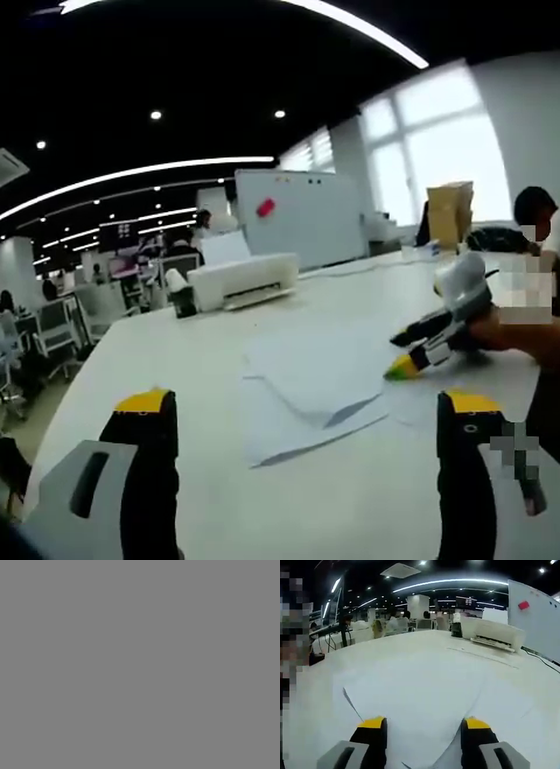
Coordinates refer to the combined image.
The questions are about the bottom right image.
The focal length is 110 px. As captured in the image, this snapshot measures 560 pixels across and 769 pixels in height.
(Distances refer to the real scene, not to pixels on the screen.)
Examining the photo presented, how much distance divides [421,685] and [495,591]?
17.852 ft

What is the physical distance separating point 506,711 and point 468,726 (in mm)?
96

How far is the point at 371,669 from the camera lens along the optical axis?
0.24 metres

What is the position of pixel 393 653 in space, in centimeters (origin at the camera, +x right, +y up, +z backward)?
(-8.5, 3.6, -35.3)

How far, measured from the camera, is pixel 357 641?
1.66 m

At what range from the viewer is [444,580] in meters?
3.14

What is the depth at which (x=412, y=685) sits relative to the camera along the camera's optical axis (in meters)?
0.19

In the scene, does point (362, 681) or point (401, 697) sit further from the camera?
point (362, 681)

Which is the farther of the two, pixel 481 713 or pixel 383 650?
pixel 383 650

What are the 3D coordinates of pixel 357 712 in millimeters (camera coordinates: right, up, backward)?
(-86, -64, -123)

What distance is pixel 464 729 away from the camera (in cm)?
7.6

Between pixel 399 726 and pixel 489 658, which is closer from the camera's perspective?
pixel 399 726

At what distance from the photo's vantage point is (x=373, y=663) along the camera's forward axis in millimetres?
282

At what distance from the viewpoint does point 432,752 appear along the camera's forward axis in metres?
0.08

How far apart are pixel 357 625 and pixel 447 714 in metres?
2.10

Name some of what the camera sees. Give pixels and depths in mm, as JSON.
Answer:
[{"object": "sheets", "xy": [413, 695], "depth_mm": 163}]

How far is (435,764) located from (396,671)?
0.20 meters

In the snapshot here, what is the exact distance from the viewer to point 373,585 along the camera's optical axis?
3312 millimetres
